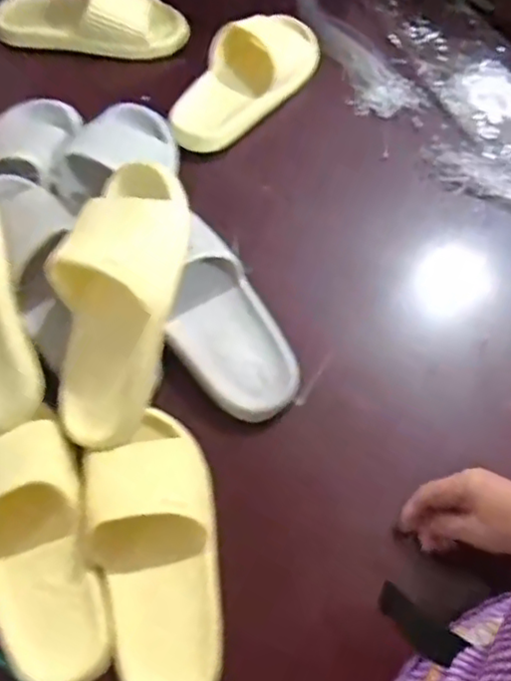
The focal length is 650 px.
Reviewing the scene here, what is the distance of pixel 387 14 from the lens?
0.885m

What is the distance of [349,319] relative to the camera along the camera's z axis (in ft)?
2.503

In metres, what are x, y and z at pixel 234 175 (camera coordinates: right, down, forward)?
(-0.024, -0.190, 0.749)

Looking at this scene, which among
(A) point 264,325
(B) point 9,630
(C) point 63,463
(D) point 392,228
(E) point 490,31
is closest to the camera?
(B) point 9,630

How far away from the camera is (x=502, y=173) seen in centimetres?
75.4

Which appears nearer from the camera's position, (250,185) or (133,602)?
(133,602)

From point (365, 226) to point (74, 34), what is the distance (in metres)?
0.469

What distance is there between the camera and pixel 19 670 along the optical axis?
0.492 metres

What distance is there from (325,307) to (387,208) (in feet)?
0.438

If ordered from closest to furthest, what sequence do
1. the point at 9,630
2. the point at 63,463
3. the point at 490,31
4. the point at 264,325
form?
1. the point at 9,630
2. the point at 63,463
3. the point at 264,325
4. the point at 490,31

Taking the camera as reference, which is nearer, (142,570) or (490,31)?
(142,570)

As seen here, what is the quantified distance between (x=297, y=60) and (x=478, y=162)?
10.04 inches

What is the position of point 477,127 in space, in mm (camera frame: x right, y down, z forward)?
(268, -256, 787)

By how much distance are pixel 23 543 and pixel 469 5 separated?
85.3 centimetres

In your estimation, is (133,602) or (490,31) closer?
(133,602)

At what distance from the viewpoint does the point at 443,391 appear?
758mm

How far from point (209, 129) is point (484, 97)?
337mm

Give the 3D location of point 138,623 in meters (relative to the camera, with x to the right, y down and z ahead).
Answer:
(-0.093, 0.226, 0.514)

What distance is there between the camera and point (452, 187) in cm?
75.5

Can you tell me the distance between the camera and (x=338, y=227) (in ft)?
2.456

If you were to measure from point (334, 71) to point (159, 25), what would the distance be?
0.771 ft

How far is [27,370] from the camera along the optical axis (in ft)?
1.922

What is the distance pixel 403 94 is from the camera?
0.824 m
